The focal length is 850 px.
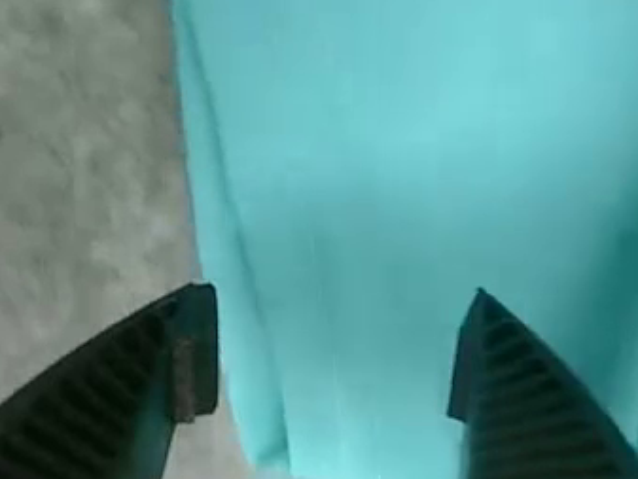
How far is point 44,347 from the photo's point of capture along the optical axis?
5.88 inches

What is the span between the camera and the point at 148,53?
0.397ft

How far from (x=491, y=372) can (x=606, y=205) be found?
0.134ft

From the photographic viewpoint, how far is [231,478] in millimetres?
167

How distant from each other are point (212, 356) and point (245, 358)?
29 mm

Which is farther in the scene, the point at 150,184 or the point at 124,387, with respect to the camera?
the point at 150,184

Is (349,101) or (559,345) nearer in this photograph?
(349,101)

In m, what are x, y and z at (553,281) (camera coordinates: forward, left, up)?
(0.144, -0.039, -0.007)

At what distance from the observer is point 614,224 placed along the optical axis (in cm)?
13.8

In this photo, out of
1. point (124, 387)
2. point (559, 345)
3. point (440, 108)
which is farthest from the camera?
point (559, 345)

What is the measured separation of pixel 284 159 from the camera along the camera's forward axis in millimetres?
131

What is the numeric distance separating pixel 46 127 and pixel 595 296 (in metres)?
0.093

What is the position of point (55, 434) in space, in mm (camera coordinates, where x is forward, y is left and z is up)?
(97, 30, -22)

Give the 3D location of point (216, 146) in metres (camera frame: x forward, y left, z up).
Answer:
(0.129, 0.016, 0.014)

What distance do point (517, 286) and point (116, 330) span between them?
0.067 m

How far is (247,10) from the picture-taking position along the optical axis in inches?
4.65

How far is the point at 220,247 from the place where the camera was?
0.457 feet

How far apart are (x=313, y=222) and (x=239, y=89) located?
2.6 centimetres

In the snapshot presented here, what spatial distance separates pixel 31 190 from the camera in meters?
0.133

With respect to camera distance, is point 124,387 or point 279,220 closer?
point 124,387

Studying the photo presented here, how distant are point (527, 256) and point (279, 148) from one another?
4.5 centimetres

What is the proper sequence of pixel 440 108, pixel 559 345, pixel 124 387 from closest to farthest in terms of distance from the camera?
pixel 124 387 < pixel 440 108 < pixel 559 345

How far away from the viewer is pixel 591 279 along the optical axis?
0.144 meters
